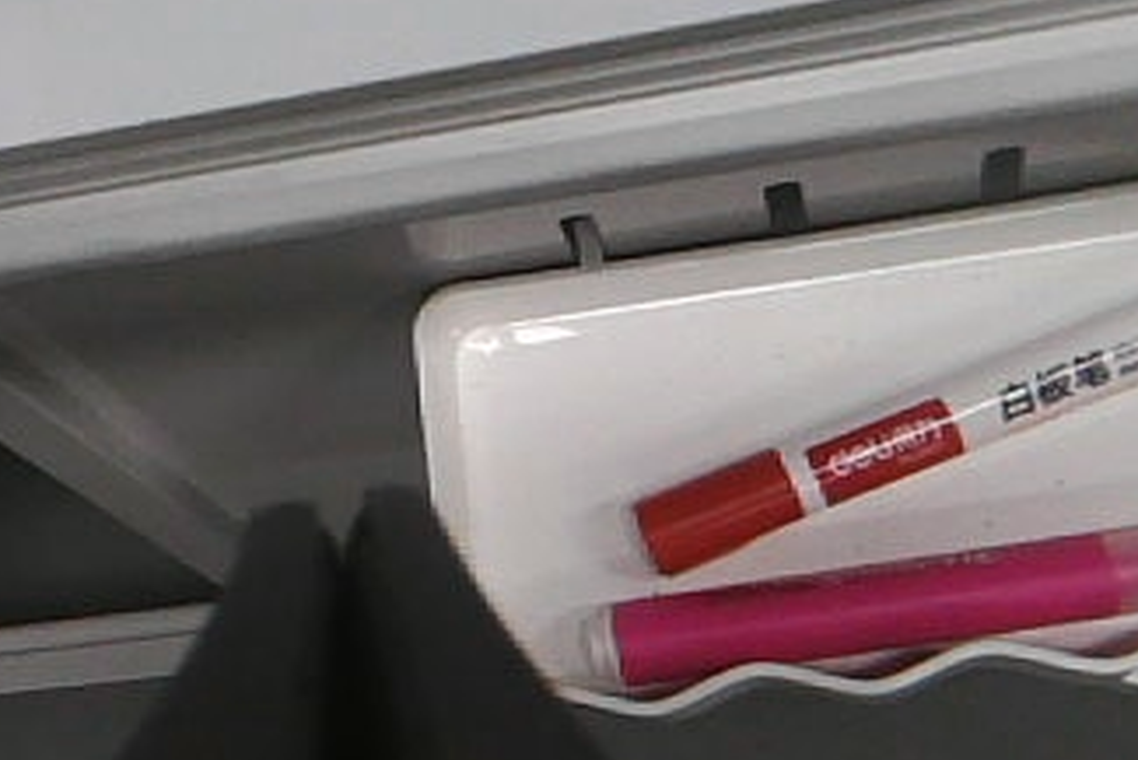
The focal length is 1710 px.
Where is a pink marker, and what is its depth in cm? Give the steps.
Location: (950, 600)
Edge pixels: (945, 555), (958, 641)
Span in pixels = √((958 − 945)² + (641 − 555)²) = 87 px
Actual span ≈ 1.6 cm
Distance from the camera = focal length × actual span / span in pixels = 1710 × 1.6 / 87 = 31.4 cm
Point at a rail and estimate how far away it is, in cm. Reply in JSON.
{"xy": [271, 166], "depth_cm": 22.8}
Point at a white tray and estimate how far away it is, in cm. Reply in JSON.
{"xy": [512, 415], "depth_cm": 35.8}
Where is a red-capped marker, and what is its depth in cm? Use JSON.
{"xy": [1003, 404], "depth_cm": 33.3}
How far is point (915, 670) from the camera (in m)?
0.314
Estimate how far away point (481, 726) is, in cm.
8.3
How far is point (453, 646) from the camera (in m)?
0.091
